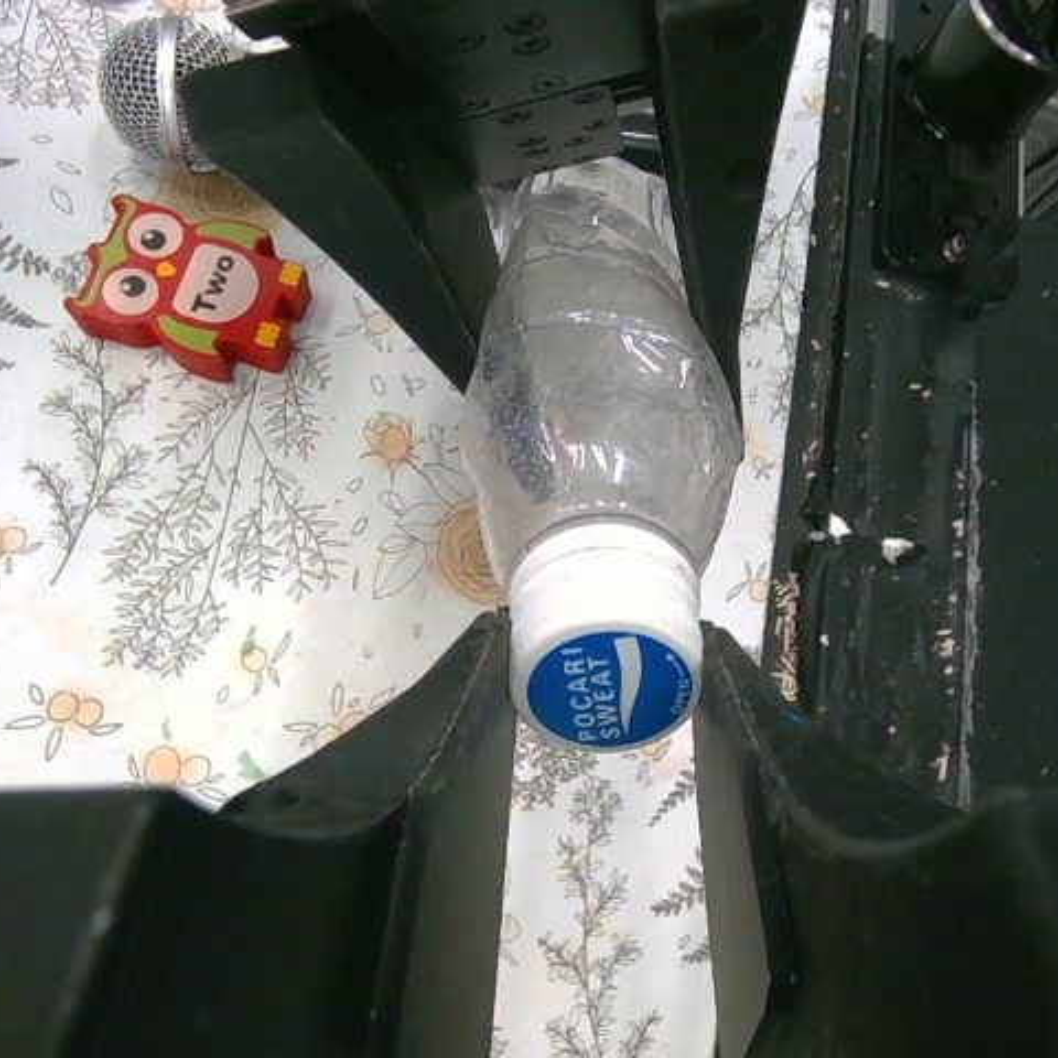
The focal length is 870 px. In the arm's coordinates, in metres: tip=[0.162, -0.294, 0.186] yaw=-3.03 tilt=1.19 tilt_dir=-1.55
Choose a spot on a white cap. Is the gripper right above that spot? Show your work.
White cap: at (602, 596)
Where the gripper would land: (609, 641)
Offset right in the picture ≈ -0.007 m
Offset up in the picture ≈ 0.002 m
Picture right, in the arm's axes = (cos(yaw), sin(yaw)) = (cos(-3.03), sin(-3.03)) = (-0.994, -0.111)
Picture up, in the arm's axes = (-sin(yaw), cos(yaw)) = (0.111, -0.994)
Move = offset right × picture right + offset up × picture up = -0.007 × (-0.994, -0.111) + 0.002 × (0.111, -0.994) = (0.007, -0.001) m
Target = tip + move = (0.162, -0.294) + (0.007, -0.001) = (0.169, -0.295) m
Distance to move = √(0.007² + (-0.001)²) = 0.007 m
Lined up (within 0.02 m)? 0.007 < 0.02, so yes
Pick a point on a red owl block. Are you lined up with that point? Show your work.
Red owl block: at (206, 292)
Where the gripper would land: (609, 641)
Offset right in the picture ≈ -0.115 m
Offset up in the picture ≈ 0.141 m
Picture right, in the arm's axes = (cos(yaw), sin(yaw)) = (cos(-3.03), sin(-3.03)) = (-0.994, -0.111)
Picture up, in the arm's axes = (-sin(yaw), cos(yaw)) = (0.111, -0.994)
Move = offset right × picture right + offset up × picture up = -0.115 × (-0.994, -0.111) + 0.141 × (0.111, -0.994) = (0.130, -0.127) m
Target = tip + move = (0.162, -0.294) + (0.130, -0.127) = (0.292, -0.421) m
Distance to move = √(0.130² + (-0.127)²) = 0.182 m
Lined up (within 0.02 m)? 0.182 ≥ 0.02, so no
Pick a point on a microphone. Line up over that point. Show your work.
Microphone: at (146, 60)
Where the gripper would land: (609, 641)
Offset right in the picture ≈ -0.136 m
Offset up in the picture ≈ 0.204 m
Picture right, in the arm's axes = (cos(yaw), sin(yaw)) = (cos(-3.03), sin(-3.03)) = (-0.994, -0.111)
Picture up, in the arm's axes = (-sin(yaw), cos(yaw)) = (0.111, -0.994)
Move = offset right × picture right + offset up × picture up = -0.136 × (-0.994, -0.111) + 0.204 × (0.111, -0.994) = (0.158, -0.188) m
Target = tip + move = (0.162, -0.294) + (0.158, -0.188) = (0.320, -0.482) m
Distance to move = √(0.158² + (-0.188)²) = 0.246 m
Lined up already (within 0.02 m)? 0.246 ≥ 0.02, so no
